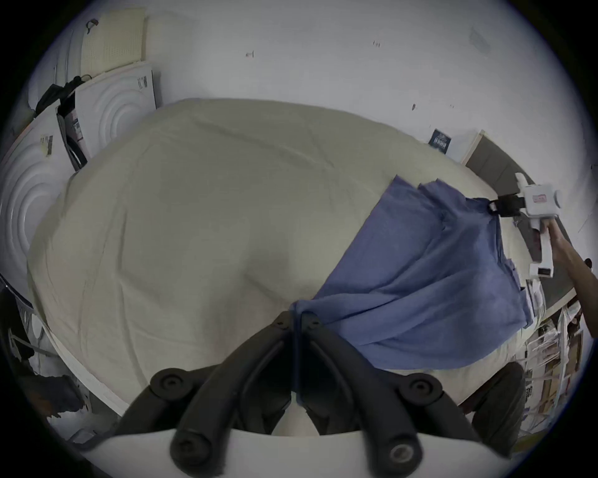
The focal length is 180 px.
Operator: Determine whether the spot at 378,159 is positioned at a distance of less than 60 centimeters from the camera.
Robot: yep
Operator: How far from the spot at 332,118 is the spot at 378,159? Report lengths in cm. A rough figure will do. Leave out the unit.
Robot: 37
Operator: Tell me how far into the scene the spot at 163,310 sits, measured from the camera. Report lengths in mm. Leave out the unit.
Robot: 143
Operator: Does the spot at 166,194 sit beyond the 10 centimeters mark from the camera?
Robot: yep
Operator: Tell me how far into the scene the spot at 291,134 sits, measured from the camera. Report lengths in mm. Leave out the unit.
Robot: 409
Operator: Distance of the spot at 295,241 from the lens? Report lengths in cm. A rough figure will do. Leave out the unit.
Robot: 21
